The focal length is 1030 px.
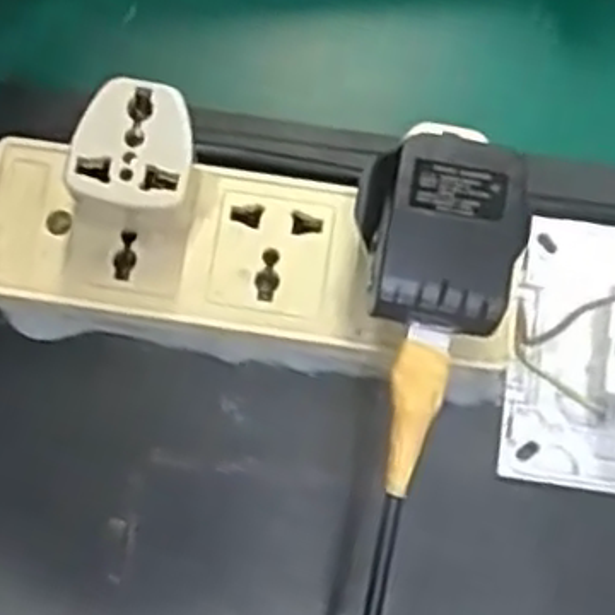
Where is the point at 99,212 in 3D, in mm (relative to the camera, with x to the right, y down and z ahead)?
(-65, -30, 321)

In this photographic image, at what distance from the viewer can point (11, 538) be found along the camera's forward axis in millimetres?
333

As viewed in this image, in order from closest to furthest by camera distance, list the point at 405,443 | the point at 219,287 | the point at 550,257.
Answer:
the point at 405,443
the point at 219,287
the point at 550,257

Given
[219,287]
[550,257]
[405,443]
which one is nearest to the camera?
[405,443]

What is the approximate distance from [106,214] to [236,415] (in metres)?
0.08

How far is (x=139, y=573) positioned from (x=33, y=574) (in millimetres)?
34

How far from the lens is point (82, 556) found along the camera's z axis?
0.33 metres

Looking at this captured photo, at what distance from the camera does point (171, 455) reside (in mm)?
339

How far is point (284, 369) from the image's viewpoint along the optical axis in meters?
0.34

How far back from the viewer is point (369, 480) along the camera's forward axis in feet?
1.12

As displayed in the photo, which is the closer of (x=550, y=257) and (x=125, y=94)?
(x=125, y=94)

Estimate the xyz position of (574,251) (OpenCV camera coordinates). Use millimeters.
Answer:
(90, -19, 354)

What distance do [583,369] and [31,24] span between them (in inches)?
8.89

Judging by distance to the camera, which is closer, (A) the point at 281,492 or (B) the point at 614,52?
(A) the point at 281,492

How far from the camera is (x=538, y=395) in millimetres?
344

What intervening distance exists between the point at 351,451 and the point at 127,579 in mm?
83

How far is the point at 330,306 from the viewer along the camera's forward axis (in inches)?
12.61

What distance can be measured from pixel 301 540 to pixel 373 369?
2.37 inches

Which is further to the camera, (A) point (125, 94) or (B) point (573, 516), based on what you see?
(B) point (573, 516)

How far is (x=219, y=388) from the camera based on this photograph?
0.34 meters

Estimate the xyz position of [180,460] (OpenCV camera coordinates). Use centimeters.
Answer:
(-4.2, 5.0, 33.9)

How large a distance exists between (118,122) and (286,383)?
10.5cm

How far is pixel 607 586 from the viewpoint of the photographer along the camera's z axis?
1.117 ft
